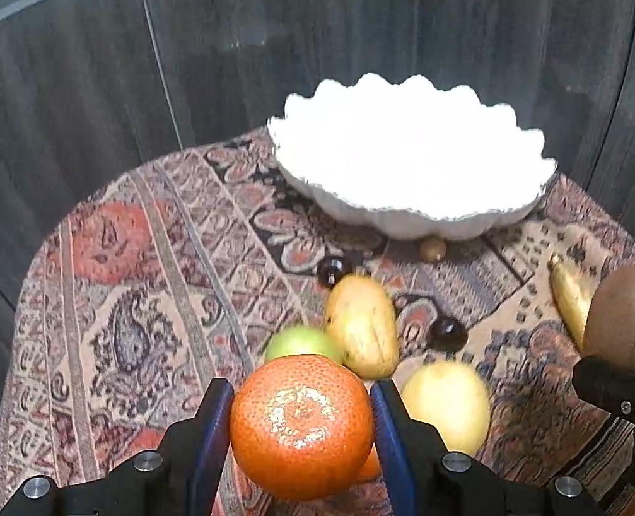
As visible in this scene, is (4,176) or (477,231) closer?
(477,231)

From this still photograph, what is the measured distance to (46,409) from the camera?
22.6 centimetres

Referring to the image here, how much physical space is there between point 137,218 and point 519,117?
52.8 centimetres

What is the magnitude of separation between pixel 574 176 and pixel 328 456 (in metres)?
0.528

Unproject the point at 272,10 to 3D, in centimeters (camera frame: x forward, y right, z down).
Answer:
(47.7, -6.1, -36.0)

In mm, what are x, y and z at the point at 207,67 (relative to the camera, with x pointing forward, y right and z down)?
(493, -152, -275)

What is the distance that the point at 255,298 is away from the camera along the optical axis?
301mm

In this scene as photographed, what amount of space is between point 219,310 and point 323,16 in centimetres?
48.0

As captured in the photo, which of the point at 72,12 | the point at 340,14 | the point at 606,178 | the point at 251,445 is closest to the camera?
the point at 251,445

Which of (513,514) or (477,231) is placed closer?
(513,514)

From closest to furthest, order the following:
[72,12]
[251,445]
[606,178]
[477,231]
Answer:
[251,445]
[477,231]
[72,12]
[606,178]

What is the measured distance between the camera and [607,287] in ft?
0.435

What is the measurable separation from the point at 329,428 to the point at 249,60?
549 millimetres

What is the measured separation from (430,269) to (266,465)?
0.840 ft

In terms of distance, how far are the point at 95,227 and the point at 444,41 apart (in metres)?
0.590

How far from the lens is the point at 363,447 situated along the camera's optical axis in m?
0.096

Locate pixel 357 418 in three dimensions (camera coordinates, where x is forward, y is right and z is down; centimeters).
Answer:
(9.8, 1.1, 4.3)

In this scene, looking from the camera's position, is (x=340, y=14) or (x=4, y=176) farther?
(x=340, y=14)

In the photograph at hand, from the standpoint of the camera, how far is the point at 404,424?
0.287 feet

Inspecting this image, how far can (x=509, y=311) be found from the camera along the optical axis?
0.281 metres

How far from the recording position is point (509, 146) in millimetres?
384

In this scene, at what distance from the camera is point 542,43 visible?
396 millimetres

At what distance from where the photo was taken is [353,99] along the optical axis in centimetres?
44.9
